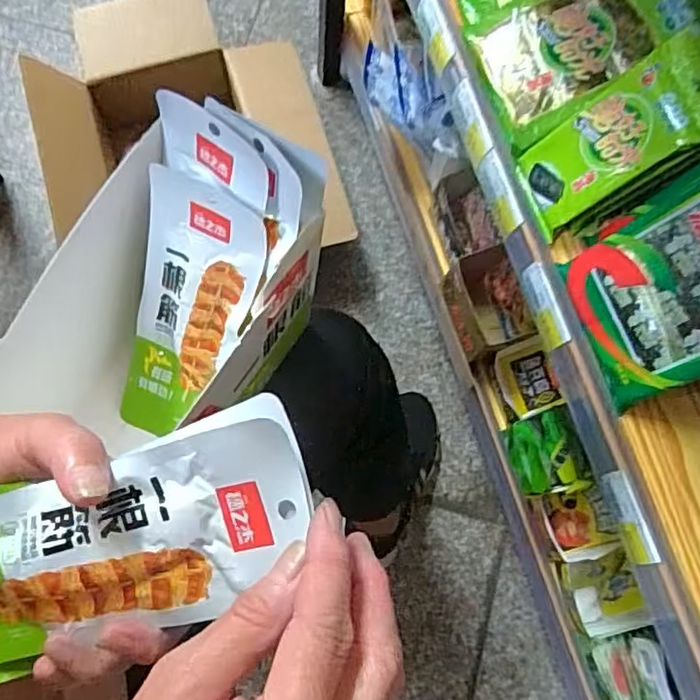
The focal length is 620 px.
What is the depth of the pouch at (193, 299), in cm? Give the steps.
Edges: (194, 177), (163, 435)
Physical size ~ 16.6 cm
Size in the image = sqrt((194 - 163)**2 + (435 - 177)**2) = 260 px
Distance = focal length * physical size / size in the image = 620 * 16.6 / 260 = 39.6 cm
